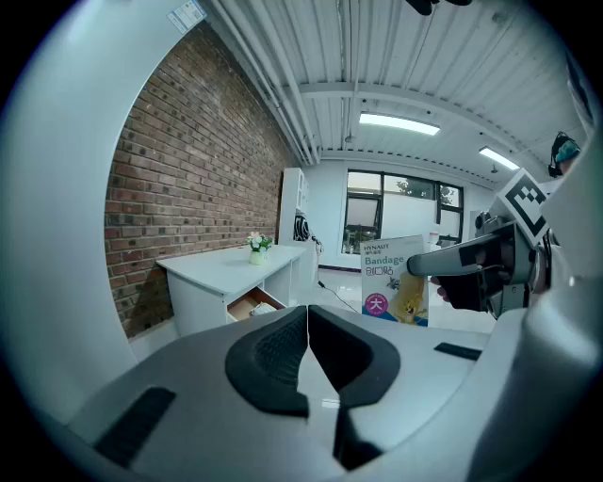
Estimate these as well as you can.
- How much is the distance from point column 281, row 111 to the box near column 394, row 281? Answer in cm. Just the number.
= 220.2
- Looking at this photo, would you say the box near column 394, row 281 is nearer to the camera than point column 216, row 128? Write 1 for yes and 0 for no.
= 1
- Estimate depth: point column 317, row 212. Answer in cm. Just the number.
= 322.2
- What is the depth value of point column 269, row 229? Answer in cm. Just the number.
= 200.0
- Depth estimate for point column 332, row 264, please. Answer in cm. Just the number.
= 326.9
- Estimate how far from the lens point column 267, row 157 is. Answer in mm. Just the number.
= 1643
